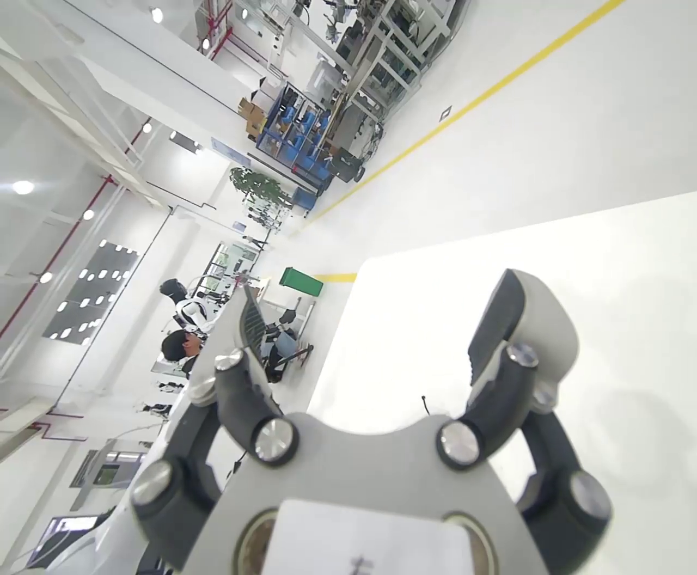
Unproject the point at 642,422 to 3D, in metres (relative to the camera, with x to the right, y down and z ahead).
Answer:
(0.227, 0.128, 0.201)

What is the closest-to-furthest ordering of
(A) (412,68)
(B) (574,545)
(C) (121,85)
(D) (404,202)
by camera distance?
(B) (574,545) → (D) (404,202) → (A) (412,68) → (C) (121,85)

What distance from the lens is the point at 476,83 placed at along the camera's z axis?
6.745 ft

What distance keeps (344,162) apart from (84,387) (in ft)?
22.071

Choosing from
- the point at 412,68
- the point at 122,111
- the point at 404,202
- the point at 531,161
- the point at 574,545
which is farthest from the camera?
the point at 122,111

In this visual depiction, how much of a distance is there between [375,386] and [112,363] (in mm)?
7195

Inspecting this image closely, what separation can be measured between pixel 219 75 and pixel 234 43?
173.6cm

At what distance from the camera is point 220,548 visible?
0.044 m

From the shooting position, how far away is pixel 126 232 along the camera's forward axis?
5.344 m

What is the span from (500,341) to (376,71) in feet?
15.645

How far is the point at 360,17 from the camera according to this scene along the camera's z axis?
3.249 meters

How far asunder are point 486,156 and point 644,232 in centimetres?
156.5

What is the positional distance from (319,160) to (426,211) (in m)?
3.663

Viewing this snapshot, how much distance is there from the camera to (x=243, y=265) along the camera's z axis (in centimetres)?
588.8

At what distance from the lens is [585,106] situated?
1134 millimetres

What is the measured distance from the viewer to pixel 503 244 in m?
0.385

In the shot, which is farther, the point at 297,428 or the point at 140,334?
the point at 140,334

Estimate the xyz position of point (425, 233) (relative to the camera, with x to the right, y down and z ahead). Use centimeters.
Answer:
(40.6, -25.7, 175.8)

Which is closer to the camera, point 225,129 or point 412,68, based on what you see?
point 412,68

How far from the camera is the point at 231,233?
599.1 centimetres

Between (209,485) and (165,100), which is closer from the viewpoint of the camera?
(209,485)

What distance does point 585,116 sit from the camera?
111.0 cm

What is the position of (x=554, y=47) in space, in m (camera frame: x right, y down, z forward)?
(1.122, -1.340, 1.469)
